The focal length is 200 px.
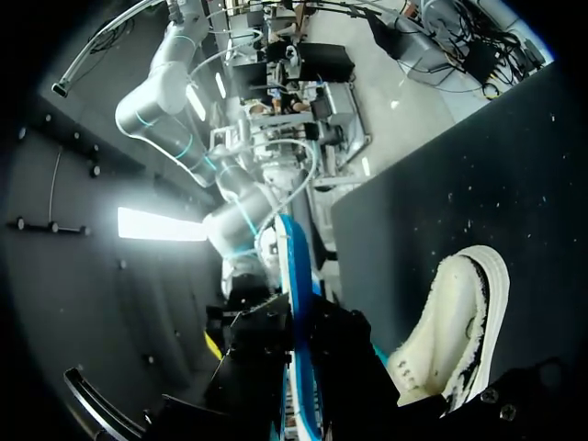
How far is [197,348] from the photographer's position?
121.75 inches

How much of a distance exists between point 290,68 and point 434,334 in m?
2.367

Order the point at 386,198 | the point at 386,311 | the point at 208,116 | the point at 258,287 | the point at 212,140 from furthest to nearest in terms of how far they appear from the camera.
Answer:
1. the point at 208,116
2. the point at 212,140
3. the point at 386,311
4. the point at 386,198
5. the point at 258,287

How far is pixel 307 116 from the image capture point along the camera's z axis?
6.207 ft

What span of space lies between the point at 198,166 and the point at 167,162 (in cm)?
327.3

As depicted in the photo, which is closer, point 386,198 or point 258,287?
point 258,287

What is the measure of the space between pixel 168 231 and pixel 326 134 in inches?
90.31

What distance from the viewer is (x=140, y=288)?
6.659 feet

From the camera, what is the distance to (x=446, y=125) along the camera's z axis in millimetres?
711

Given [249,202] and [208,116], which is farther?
[208,116]

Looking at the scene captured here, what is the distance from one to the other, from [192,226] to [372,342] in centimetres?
314.8

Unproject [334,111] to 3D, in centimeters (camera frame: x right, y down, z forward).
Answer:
(32.5, -105.9, 155.5)

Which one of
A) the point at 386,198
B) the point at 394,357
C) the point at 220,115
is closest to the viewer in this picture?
the point at 394,357

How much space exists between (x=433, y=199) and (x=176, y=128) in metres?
0.586

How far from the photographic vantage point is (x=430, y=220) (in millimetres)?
210

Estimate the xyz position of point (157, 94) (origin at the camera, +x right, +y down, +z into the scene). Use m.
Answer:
(-0.285, -0.265, 0.240)

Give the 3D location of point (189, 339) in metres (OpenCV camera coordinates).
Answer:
(-2.218, 2.285, 2.969)

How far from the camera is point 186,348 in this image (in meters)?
2.734

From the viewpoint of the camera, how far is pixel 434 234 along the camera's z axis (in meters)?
0.206

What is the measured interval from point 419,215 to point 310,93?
7.674 feet

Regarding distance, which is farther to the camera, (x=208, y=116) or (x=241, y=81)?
(x=208, y=116)

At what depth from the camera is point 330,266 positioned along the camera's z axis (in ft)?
4.553

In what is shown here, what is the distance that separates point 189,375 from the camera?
242.1cm
